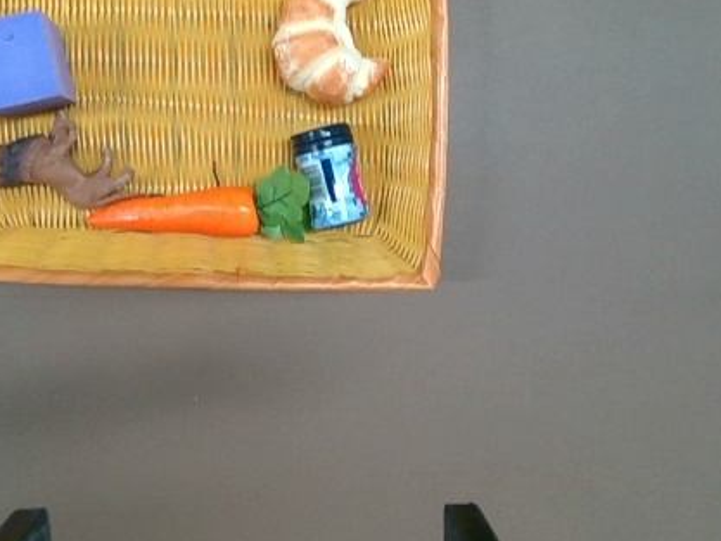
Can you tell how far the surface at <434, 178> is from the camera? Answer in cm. 52.5 centimeters.
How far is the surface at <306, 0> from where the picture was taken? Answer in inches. 20.0 inches.
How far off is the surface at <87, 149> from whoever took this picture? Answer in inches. 21.2 inches.
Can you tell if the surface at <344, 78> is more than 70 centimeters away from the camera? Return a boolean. False
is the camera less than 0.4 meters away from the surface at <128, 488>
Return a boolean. False
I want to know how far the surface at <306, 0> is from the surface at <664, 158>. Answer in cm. 33.8 centimeters.
